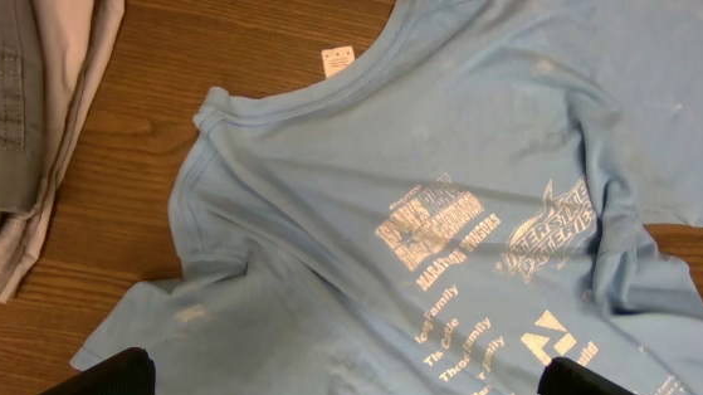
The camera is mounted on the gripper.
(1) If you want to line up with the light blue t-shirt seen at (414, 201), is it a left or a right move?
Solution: Right.
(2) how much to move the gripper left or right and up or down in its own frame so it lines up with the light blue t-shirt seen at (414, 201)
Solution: Right 5.4 centimetres / down 6.0 centimetres.
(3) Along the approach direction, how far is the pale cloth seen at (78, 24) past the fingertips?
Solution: Approximately 24.2 centimetres.
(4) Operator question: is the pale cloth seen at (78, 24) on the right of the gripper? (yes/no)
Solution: No.
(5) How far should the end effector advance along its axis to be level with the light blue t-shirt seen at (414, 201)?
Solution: Approximately 24.8 centimetres.
